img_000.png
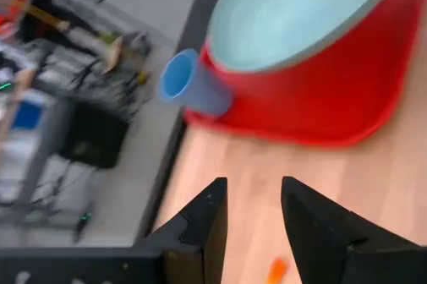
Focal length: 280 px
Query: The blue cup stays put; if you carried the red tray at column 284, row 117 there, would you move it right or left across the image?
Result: left
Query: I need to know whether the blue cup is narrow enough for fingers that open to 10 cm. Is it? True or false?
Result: true
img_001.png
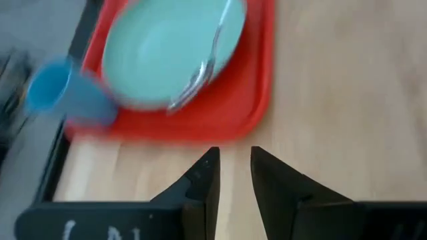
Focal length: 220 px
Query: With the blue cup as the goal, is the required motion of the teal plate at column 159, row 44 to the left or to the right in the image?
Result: left
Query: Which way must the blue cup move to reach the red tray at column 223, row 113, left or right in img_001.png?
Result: right
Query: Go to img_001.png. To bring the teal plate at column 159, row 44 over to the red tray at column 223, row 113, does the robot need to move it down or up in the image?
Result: down
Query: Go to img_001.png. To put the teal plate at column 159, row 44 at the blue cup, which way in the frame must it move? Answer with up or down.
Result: down
